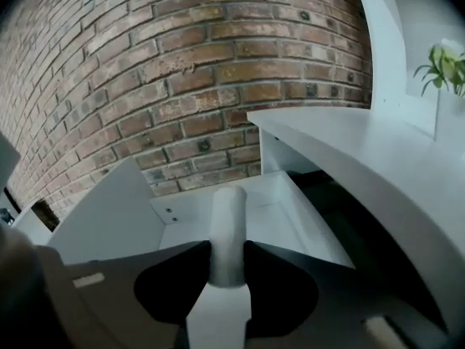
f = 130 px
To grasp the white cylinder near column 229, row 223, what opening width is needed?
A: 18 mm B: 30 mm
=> B
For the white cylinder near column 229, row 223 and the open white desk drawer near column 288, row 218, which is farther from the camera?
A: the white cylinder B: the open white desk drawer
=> B
